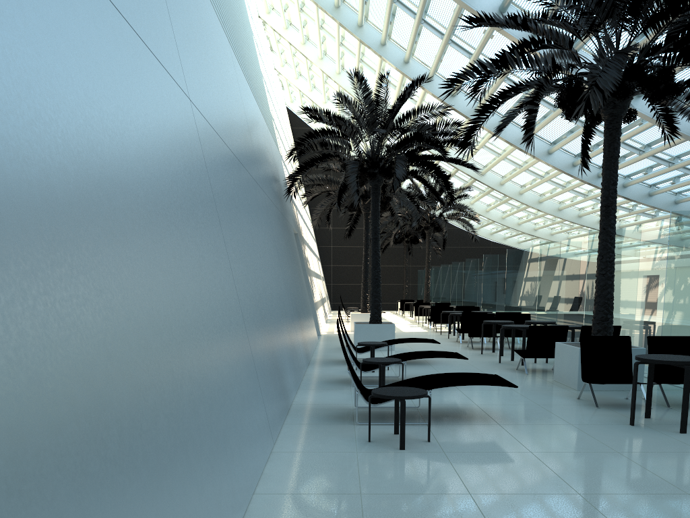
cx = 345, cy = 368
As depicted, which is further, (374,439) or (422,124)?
(422,124)

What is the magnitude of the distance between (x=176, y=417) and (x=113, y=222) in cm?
100

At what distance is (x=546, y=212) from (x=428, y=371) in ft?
61.1

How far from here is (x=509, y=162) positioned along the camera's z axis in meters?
23.2

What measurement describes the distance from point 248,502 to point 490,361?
9120mm

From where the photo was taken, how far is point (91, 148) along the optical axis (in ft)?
8.76

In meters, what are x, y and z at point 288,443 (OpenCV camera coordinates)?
(-0.56, 0.74, 5.82)

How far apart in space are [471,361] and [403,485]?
8188 millimetres

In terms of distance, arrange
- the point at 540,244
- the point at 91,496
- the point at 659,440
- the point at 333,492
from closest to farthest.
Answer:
the point at 91,496 < the point at 333,492 < the point at 659,440 < the point at 540,244

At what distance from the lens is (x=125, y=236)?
286 centimetres

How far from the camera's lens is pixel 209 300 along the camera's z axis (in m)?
4.35

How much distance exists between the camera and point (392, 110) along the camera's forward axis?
1346cm

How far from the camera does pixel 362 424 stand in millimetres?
6635

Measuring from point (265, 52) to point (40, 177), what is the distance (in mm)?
25671

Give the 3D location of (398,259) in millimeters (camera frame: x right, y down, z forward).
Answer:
(3558, -7239, 39019)

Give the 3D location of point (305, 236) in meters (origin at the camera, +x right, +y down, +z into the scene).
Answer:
(-1.60, -5.34, 23.79)

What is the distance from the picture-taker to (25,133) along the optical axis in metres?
2.07

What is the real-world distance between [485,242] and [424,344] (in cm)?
2510

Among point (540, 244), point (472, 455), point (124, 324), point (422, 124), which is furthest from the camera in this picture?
point (540, 244)

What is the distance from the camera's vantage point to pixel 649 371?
691cm

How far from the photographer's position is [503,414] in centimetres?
719

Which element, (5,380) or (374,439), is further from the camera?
(374,439)

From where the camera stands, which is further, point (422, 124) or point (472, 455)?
point (422, 124)
